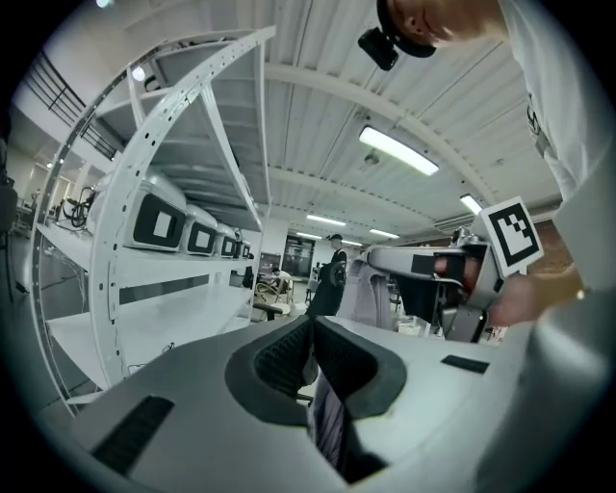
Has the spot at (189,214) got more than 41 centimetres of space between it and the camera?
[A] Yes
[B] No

A

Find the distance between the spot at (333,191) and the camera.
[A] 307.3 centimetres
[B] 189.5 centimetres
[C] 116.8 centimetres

A

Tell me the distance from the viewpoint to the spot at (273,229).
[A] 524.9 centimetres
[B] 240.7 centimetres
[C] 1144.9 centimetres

A

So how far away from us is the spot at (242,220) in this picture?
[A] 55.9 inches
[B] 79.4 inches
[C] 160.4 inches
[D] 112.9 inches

A

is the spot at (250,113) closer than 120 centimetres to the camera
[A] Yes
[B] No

A

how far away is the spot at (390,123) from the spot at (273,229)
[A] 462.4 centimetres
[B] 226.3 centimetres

A

